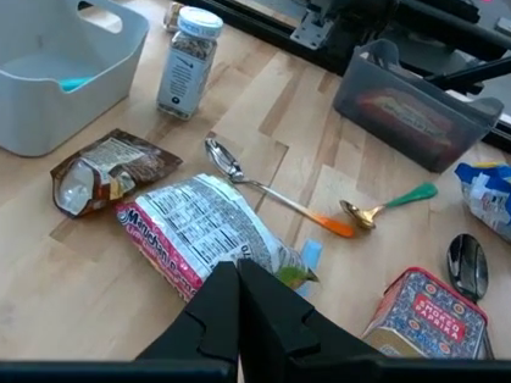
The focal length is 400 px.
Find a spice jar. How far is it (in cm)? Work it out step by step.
Position in the image: (190, 59)
Edges: (174, 113), (203, 9)
Size in the image = √((203 − 174)² + (113 − 9)²) = 108 px
Real size ≈ 11.0 cm
Depth = focal length × real size ÷ size in the image = 400 × 11.0 ÷ 108 = 40.7 cm
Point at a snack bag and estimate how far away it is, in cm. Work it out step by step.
Position in the image: (200, 233)
Edges: (171, 283), (252, 210)
Size in the image = √((252 − 171)² + (283 − 210)²) = 109 px
Real size ≈ 7.5 cm
Depth = focal length × real size ÷ size in the image = 400 × 7.5 ÷ 109 = 27.5 cm
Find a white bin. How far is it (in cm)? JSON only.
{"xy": [23, 64], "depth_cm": 43.8}
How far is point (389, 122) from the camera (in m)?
0.524
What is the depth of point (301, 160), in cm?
45.5
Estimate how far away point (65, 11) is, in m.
0.426
